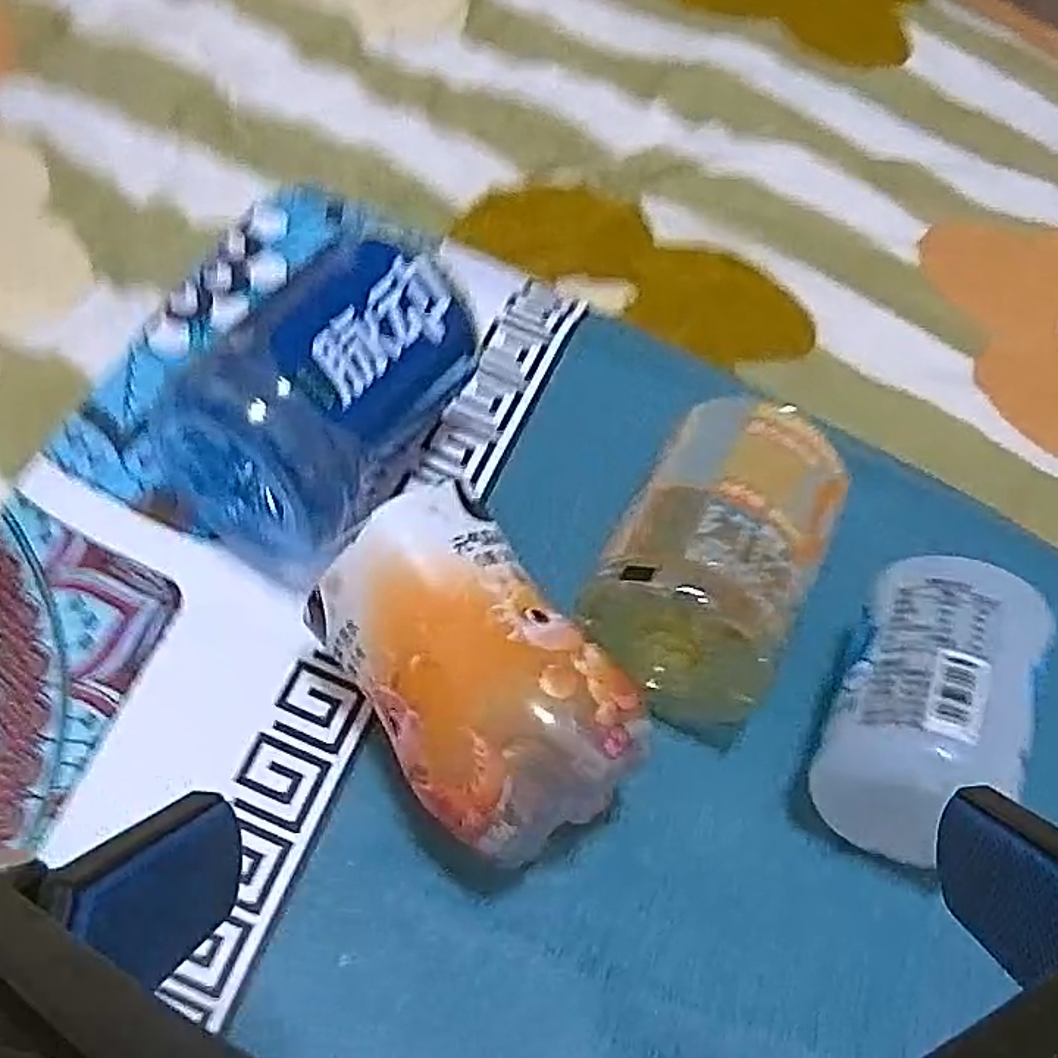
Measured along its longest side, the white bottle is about 8.9cm.
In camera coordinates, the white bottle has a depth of 27.4cm.
